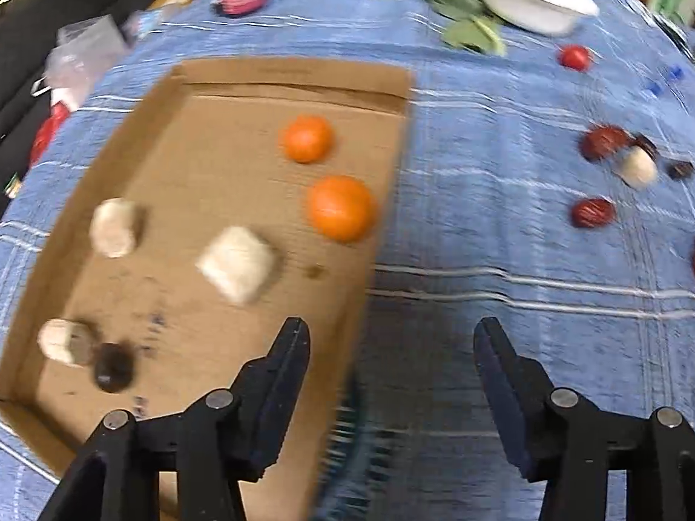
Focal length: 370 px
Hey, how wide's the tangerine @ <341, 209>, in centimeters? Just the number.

3.6

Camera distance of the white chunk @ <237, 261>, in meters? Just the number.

0.167

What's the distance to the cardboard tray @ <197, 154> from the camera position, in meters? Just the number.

0.245

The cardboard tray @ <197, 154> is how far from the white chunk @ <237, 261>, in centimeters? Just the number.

12.6

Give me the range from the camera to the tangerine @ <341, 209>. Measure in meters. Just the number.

0.189

